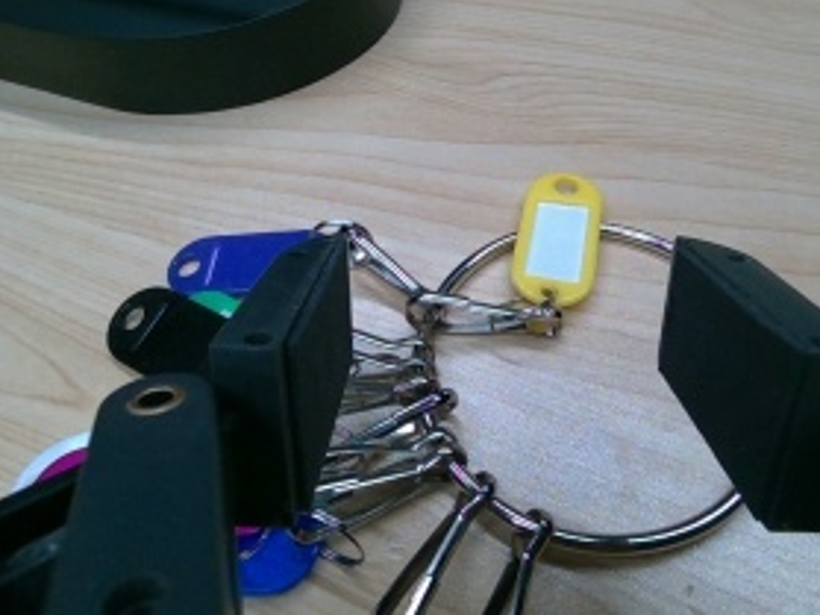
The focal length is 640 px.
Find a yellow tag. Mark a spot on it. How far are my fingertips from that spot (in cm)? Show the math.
Where the fingertips would meet: at (505, 298), depth ~ 11.2 cm
Yellow tag: at (562, 216), depth ~ 17.6 cm
Ahead = object depth - fingertip depth = 17.6 - 11.2 = 6.4 cm
Right of the fingertips ~ 2.1 cm
Down from the fingertips ~ -1.9 cm
Straight-line distance = sqrt(ahead**2 + right**2 + down**2) = sqrt(6.4**2 + 2.1**2 + (-1.9)**2) = 7.0 cm
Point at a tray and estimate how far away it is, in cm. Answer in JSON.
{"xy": [142, 10], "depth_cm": 27.0}
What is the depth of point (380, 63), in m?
0.240
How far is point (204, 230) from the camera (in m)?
0.188
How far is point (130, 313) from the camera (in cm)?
16.5
